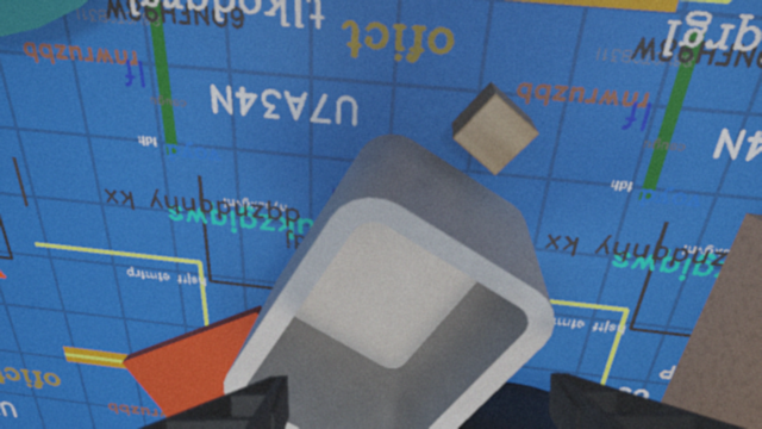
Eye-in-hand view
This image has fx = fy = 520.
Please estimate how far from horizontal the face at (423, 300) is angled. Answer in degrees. 0
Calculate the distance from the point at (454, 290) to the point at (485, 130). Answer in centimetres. 7.2
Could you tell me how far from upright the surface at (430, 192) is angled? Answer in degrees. 0
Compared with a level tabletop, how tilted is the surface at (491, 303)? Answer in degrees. 90
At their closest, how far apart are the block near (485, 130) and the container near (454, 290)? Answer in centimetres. 1.1
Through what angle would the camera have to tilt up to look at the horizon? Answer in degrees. 63
